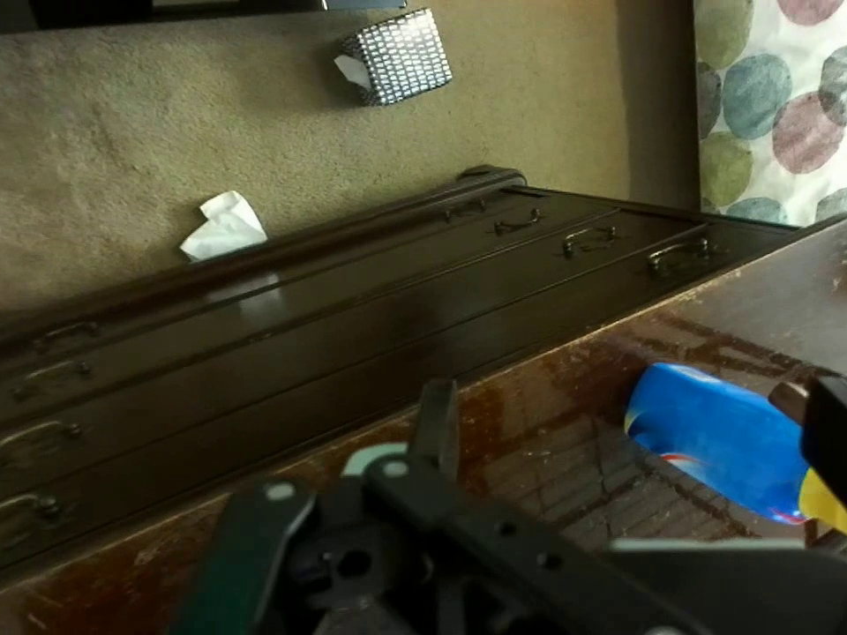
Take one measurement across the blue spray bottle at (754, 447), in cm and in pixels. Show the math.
Real size ≈ 7.1 cm
Edge pixels: (725, 497), (778, 409)
Size in the image = √((778 - 725)² + (497 - 409)²) = 103 px
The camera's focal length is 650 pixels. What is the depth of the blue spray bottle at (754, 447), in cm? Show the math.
Distance from the camera = focal length × real size / size in the image = 650 × 7.1 / 103 = 44.8 cm
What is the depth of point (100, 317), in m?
0.94
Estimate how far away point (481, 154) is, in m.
1.30
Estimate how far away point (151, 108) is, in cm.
102.0
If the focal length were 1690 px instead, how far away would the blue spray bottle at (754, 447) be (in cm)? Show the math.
Distance from the camera = focal length × real size / size in the image = 1690 × 7.1 / 103 = 116.5 cm
